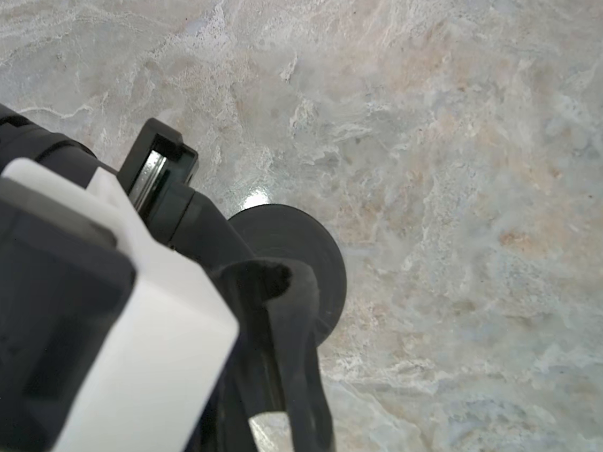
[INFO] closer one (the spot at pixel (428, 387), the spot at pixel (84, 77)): the spot at pixel (84, 77)
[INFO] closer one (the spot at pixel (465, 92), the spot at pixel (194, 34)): the spot at pixel (194, 34)
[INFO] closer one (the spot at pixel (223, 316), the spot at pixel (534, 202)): the spot at pixel (223, 316)
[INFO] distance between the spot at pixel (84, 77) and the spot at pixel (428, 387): 37 cm
